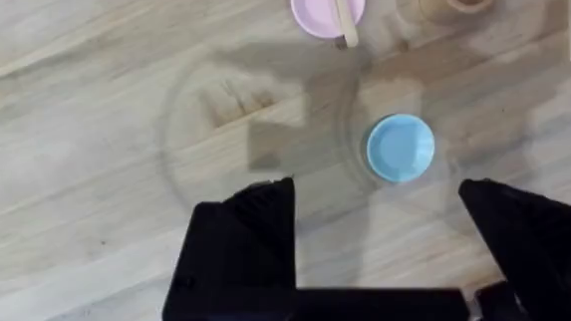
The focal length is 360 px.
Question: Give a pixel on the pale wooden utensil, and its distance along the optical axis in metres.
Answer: (346, 13), 0.382 meters

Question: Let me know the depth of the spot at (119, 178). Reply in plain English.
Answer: Its depth is about 0.421 meters.

